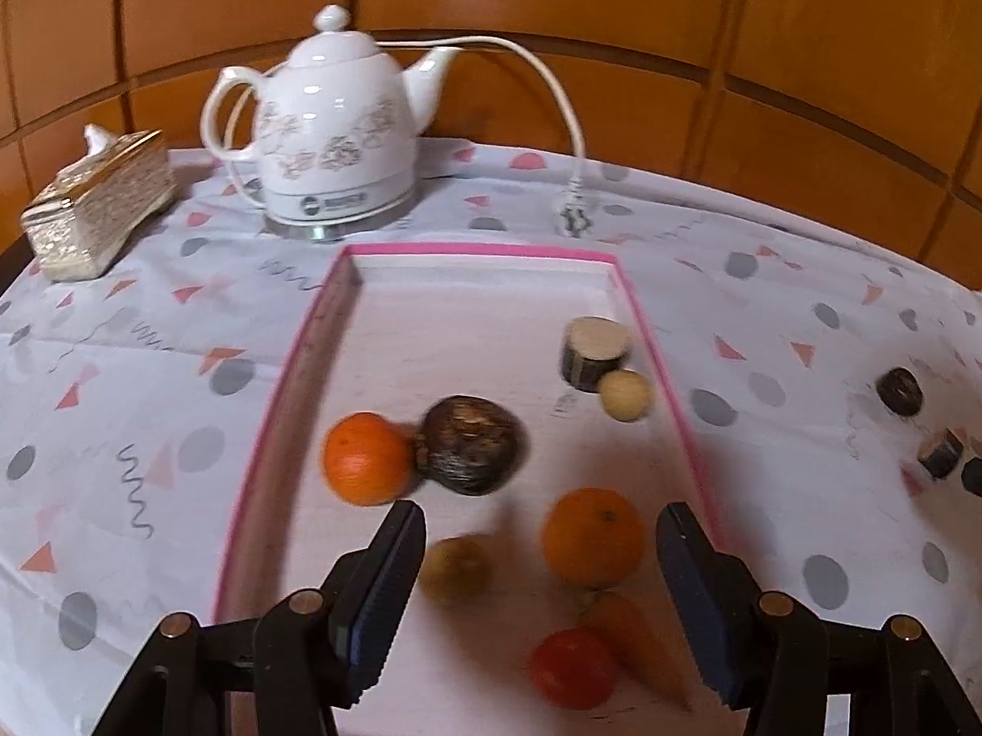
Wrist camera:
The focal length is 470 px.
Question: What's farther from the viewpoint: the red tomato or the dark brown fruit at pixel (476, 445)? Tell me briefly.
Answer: The dark brown fruit is farther.

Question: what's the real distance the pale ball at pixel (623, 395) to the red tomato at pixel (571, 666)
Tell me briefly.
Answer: The distance is about 0.136 meters.

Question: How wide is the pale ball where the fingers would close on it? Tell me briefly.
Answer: Just about 0.027 meters.

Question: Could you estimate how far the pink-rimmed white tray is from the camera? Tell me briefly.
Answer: 0.237 meters from the camera.

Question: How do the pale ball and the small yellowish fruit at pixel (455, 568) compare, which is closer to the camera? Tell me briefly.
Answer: The small yellowish fruit is closest.

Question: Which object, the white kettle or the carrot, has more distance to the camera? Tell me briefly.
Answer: That's the white kettle.

